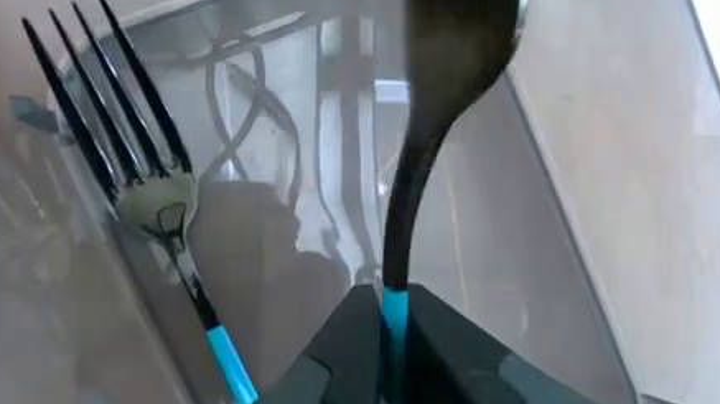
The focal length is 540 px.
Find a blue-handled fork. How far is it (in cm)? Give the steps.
Position in the image: (150, 190)
Endpoints: (122, 220), (195, 185)
Size in the image = √((195 - 122)² + (220 - 185)²) = 81 px
Physical size ≈ 2.0 cm
Distance = focal length · physical size / size in the image = 540 · 2.0 / 81 = 13.3 cm
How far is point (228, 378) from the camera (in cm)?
14.0
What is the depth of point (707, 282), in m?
0.179
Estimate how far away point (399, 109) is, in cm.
15.4
